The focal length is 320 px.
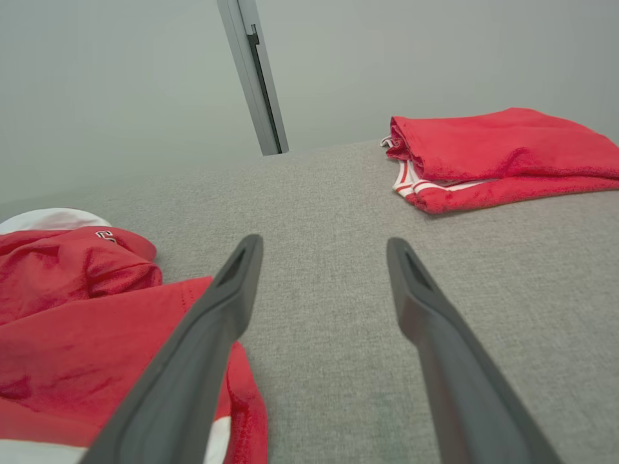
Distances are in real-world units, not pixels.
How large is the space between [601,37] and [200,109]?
0.814 metres

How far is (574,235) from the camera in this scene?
21.2cm

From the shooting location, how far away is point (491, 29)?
563mm

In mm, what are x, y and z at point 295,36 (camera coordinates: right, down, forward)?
(-26, -373, 599)

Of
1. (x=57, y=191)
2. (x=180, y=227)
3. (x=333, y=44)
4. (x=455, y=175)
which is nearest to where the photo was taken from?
(x=455, y=175)

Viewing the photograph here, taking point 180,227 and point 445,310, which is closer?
point 445,310

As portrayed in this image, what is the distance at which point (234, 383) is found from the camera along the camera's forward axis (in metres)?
0.157

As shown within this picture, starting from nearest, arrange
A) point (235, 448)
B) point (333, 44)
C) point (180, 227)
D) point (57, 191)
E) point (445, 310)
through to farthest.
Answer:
point (445, 310) < point (235, 448) < point (180, 227) < point (333, 44) < point (57, 191)

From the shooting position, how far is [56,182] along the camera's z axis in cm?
82.6

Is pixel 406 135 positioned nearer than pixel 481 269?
No

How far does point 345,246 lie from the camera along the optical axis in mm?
240

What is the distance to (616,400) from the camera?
133 mm

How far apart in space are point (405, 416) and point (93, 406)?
0.509 ft

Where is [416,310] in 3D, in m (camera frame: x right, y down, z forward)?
(0.028, 0.020, 0.081)

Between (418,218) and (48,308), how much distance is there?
0.826 ft

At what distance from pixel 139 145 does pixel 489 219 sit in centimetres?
76.0

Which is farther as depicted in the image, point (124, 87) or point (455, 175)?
point (124, 87)

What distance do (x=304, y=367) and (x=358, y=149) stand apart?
11.84 inches

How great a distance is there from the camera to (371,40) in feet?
1.943

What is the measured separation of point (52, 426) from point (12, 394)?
3.4 centimetres

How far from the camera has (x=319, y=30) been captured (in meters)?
0.589

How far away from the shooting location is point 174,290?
0.192 m

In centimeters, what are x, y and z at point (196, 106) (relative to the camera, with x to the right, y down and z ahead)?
(-24.0, -26.9, 68.8)
